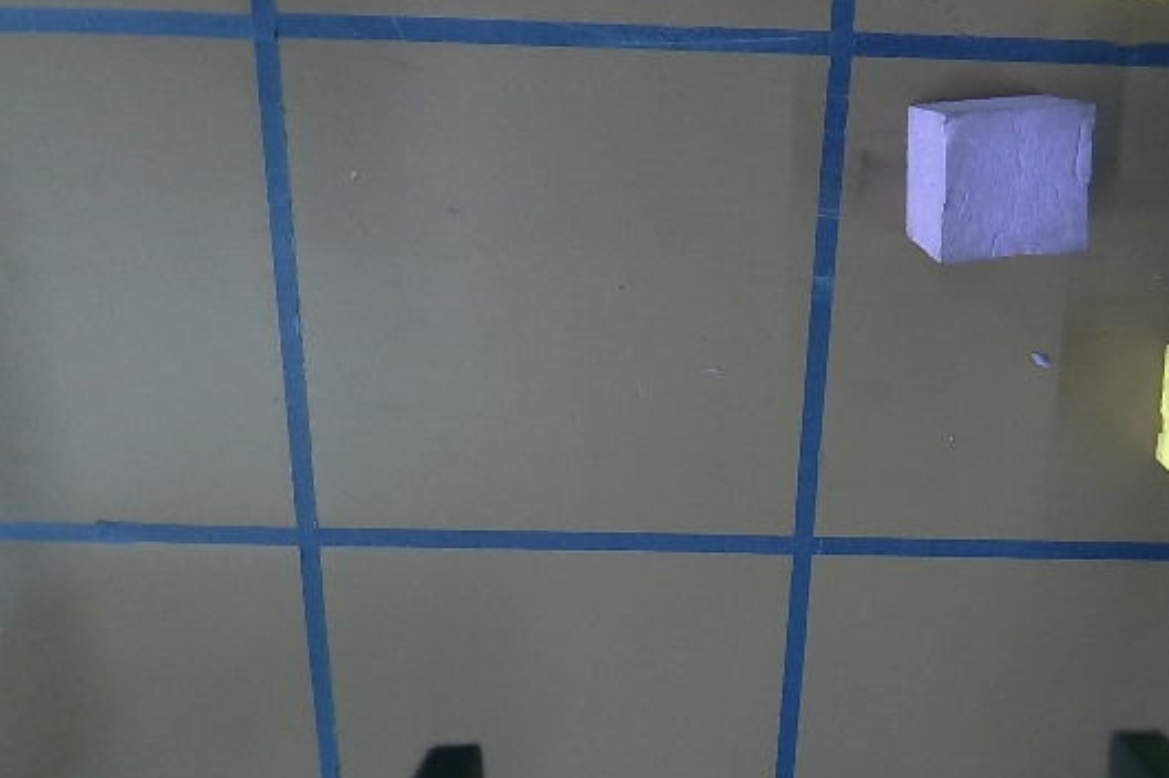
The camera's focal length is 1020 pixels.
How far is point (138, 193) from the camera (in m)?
0.451
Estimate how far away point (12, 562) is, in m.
0.504
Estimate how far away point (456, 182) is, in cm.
45.4
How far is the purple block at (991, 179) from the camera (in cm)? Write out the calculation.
Physical span ≈ 7.6 cm
Endpoints: (907, 179), (1088, 179)
Span in pixels = 1088 − 907 = 181 px
Distance = focal length × physical span ÷ span in pixels = 1020 × 7.6 ÷ 181 = 42.8 cm
